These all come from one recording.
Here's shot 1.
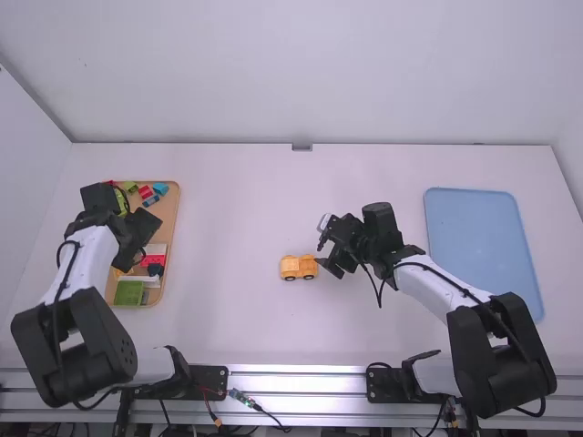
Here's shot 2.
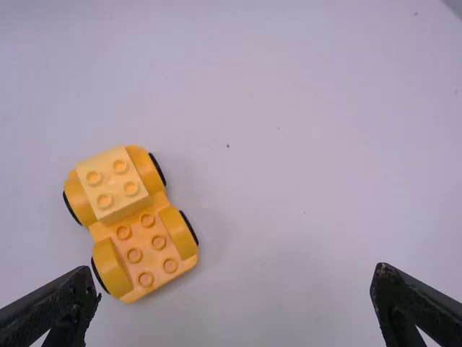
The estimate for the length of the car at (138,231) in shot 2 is 8.9 centimeters.
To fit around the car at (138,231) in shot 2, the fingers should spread 5.1 centimeters.
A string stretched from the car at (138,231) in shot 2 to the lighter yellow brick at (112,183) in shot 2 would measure 3.4 centimeters.
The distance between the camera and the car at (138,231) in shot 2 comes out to 17.5 centimeters.
